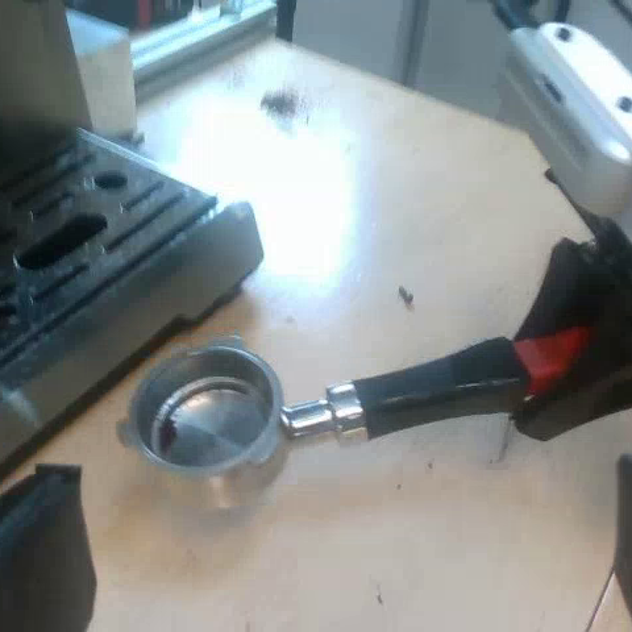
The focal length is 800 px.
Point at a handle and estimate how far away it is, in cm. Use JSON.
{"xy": [481, 381], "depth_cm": 33.0}
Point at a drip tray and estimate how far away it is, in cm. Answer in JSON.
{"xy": [45, 277], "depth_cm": 39.2}
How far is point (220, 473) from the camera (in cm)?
30.4
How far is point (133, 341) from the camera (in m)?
0.406
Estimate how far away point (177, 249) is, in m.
0.423
